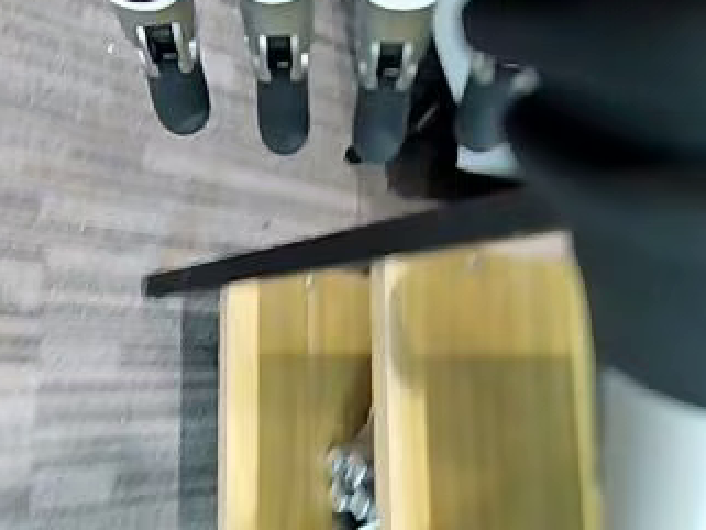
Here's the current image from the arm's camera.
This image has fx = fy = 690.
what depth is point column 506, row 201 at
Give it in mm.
Around 320 millimeters.
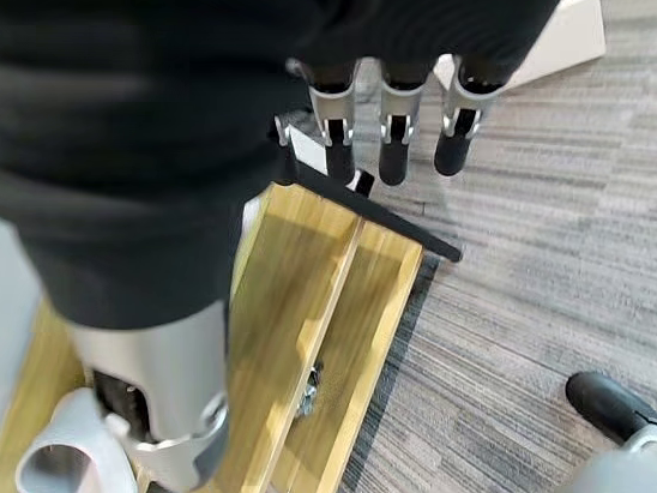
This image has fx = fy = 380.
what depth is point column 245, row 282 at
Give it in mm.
Around 588 millimeters.
